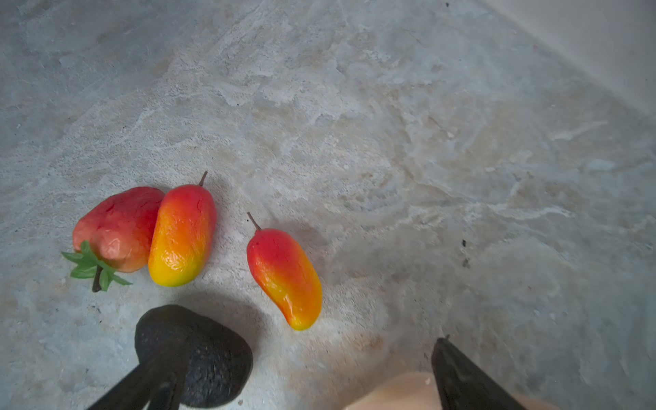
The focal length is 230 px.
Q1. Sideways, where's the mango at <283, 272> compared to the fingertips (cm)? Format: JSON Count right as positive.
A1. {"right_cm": -2.6}

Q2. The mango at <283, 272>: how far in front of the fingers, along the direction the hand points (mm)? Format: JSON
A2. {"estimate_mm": 80}

